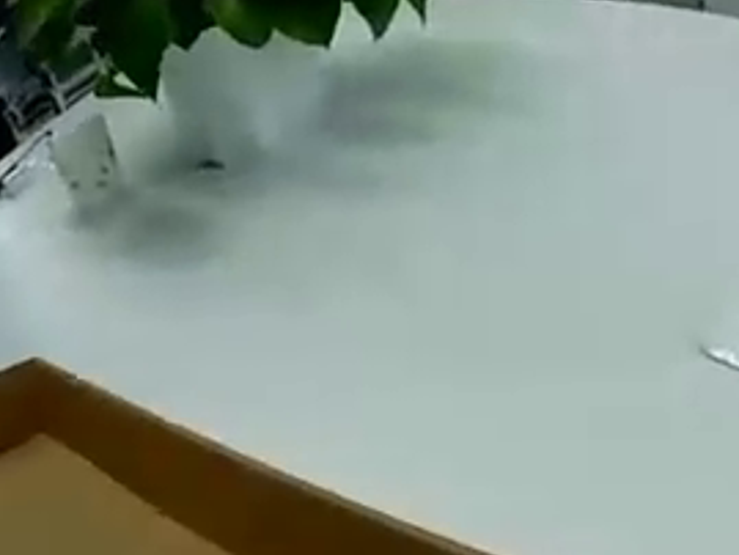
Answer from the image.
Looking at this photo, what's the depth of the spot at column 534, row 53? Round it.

The spot at column 534, row 53 sits about 57 centimetres away.

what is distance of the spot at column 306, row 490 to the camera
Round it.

16 centimetres, roughly.

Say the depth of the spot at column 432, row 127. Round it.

It's roughly 46 centimetres from the lens.

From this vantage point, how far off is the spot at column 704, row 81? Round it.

The camera is 45 centimetres from the spot at column 704, row 81.

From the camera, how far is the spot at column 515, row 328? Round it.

Approximately 25 centimetres.

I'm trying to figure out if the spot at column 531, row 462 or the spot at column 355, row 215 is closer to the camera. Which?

That's the spot at column 531, row 462.

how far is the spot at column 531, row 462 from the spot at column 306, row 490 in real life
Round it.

9 centimetres or so.

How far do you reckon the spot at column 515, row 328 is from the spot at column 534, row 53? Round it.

That's roughly 42 centimetres.

